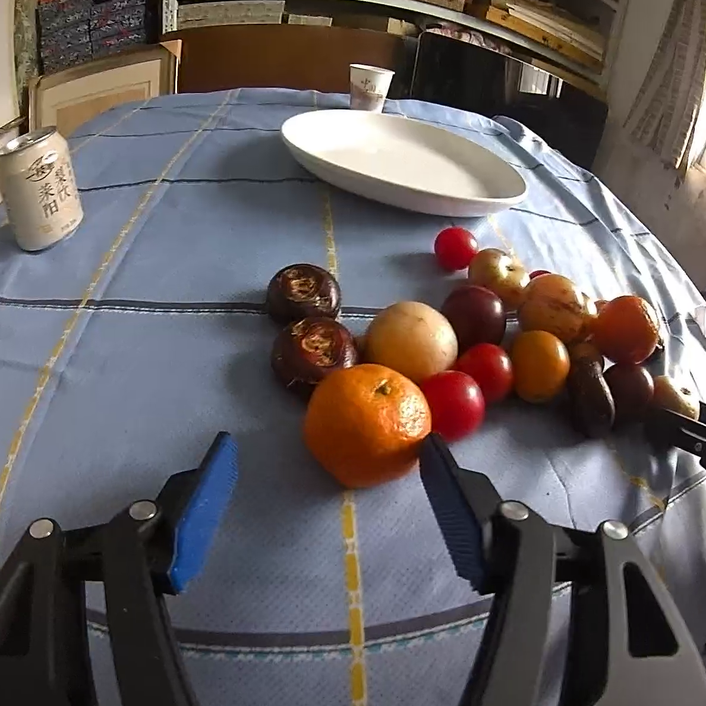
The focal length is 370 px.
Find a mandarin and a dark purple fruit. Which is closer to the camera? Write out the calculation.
Mandarin: at (367, 422), depth ≈ 11.7 cm
Dark purple fruit: at (301, 290), depth ≈ 18.6 cm
Compare the depths: 11.7 < 18.6
Closer: mandarin
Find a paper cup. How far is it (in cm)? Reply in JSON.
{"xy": [370, 81], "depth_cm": 46.3}
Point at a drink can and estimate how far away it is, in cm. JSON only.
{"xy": [34, 216], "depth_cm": 19.6}
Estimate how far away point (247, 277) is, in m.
0.218
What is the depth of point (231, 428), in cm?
15.1
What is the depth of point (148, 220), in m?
0.251
